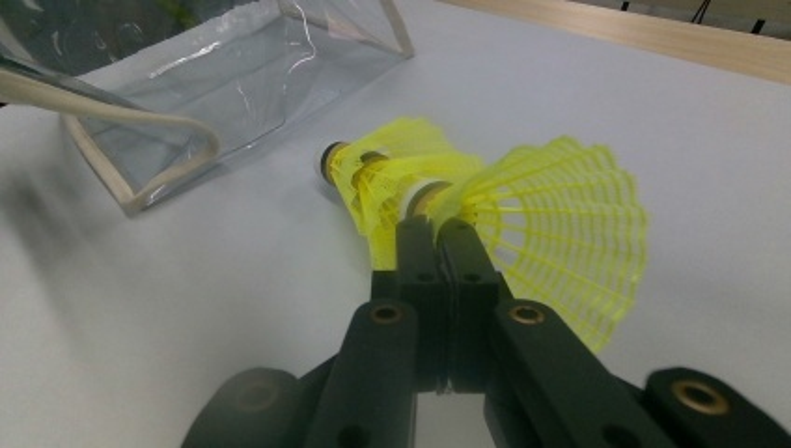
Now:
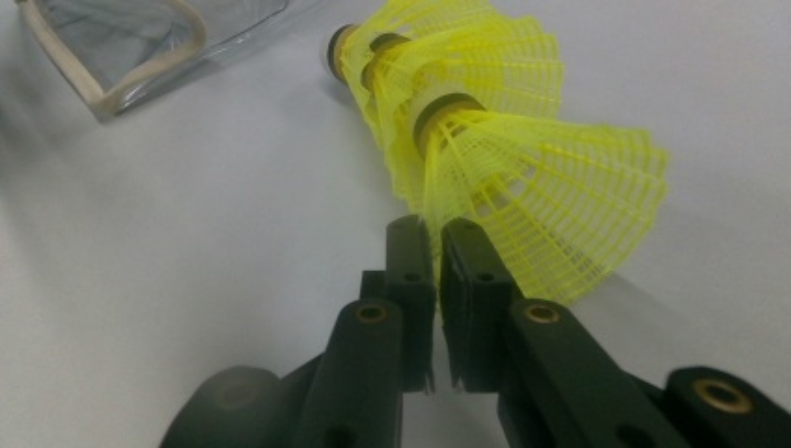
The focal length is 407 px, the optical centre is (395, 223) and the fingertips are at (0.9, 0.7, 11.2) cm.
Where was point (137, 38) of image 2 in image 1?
[161, 144]
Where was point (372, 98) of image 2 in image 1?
[358, 194]
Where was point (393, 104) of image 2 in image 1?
[378, 200]
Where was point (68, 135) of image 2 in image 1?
[100, 228]
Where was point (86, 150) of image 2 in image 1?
[115, 240]
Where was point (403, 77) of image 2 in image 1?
[388, 181]
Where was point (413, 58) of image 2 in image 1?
[396, 170]
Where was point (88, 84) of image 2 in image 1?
[120, 186]
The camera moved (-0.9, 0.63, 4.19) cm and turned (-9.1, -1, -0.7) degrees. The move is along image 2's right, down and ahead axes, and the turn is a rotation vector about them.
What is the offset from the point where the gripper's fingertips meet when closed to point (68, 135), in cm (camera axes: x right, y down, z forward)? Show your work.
Match in image 1: (100, 228)
Lens distortion: small
Without the rotation = (100, 228) rotated by (9.1, 1, 0.7) degrees = (108, 160)
Disparity in x = 108 - 68 = 40 px
Pixels from centre = 108 - 395 = -287 px
Depth = (focal length * move right - pixels from centre * move ahead) / disparity = (407 * (-0.9) - (-287) * 4.19) / 40 = (-366.3 - (-1202.53)) / 40 = 836.23 / 40 = 20.9 cm
Right of the camera: about -17.0 cm
Down from the camera: about -4.6 cm
Offset = (right, down, depth) - fingertips = (-17.0, -4.6, 20.9) - (0.9, 0.7, 11.2) = (-17.9, -5.3, 9.7) cm
Is that point where the fingertips would close? no
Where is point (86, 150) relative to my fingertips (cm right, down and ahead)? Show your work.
Match in image 1: (115, 240)
Lens distortion: small
Without the rotation = (115, 240) rotated by (9.1, 1, 0.7) degrees = (124, 172)
Disparity in x = 124 - 86 = 38 px
Pixels from centre = 124 - 395 = -271 px
Depth = (focal length * move right - pixels from centre * move ahead) / disparity = (407 * (-0.9) - (-271) * 4.19) / 38 = (-366.3 - (-1135.49)) / 38 = 769.19 / 38 = 20.2 cm
Right of the camera = (x - centre x) * depth / focal length = (86 - 395) * 20.2 / 407 = -15.3 cm
Down from the camera = (y - centre y) * depth / focal length = (150 - 223) * 20.2 / 407 = -3.6 cm
Offset = (right, down, depth) - fingertips = (-15.3, -3.6, 20.2) - (0.9, 0.7, 11.2) = (-16.2, -4.3, 9.0) cm
Is that point where the fingertips would close? no
